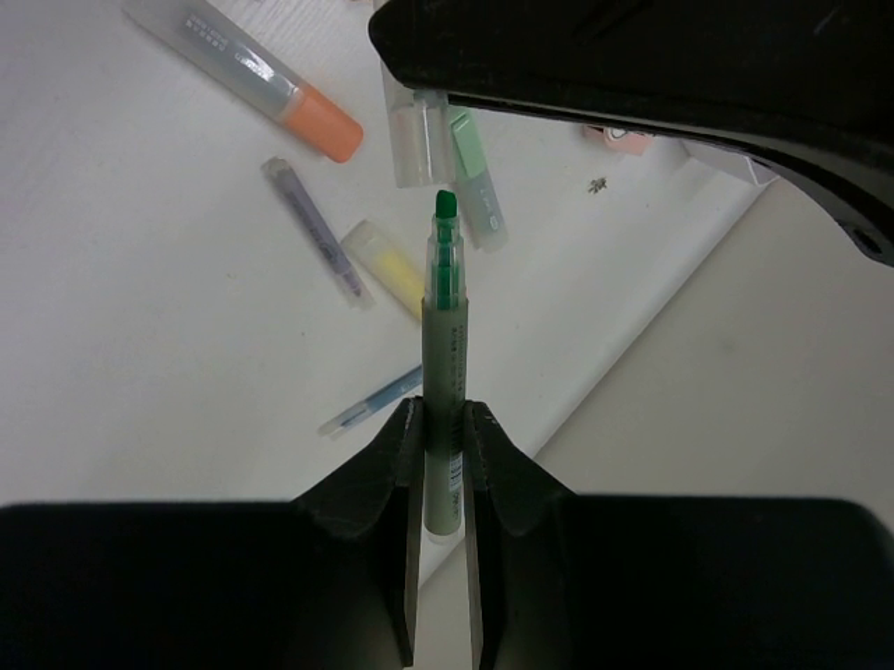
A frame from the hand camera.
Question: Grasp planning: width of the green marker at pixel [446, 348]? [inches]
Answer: 0.4 inches

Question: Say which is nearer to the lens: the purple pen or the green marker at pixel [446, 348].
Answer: the green marker

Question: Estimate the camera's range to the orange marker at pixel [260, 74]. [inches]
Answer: 9.7 inches

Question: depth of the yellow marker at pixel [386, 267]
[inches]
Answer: 14.1 inches

